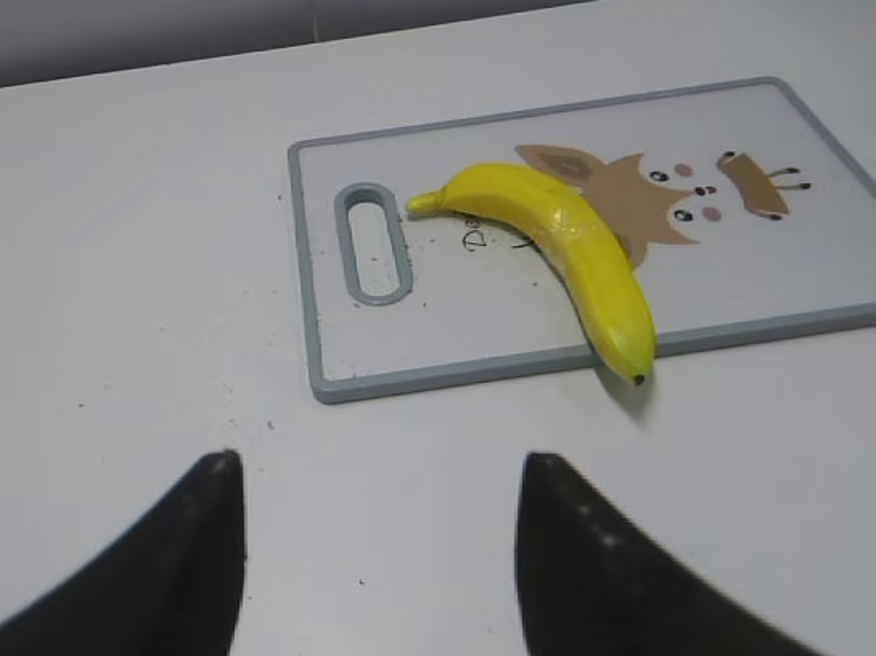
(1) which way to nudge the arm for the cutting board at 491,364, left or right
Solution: For the cutting board at 491,364, it's right.
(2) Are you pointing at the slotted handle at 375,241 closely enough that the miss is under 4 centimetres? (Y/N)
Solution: N
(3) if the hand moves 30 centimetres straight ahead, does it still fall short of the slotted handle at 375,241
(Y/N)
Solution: Y
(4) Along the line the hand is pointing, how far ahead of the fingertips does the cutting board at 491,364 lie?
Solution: Around 29.0 centimetres forward.
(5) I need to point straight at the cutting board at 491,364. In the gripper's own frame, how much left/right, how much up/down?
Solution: The in-plane displacement from the gripper axis to the cutting board at 491,364 amounts to 6.6 centimetres right and 11.3 centimetres down.
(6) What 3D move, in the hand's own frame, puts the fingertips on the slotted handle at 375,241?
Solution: Go 0.4 centimetres right, 7.3 centimetres down and 38.6 centimetres forward.
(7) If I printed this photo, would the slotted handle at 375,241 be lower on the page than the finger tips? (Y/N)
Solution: N.
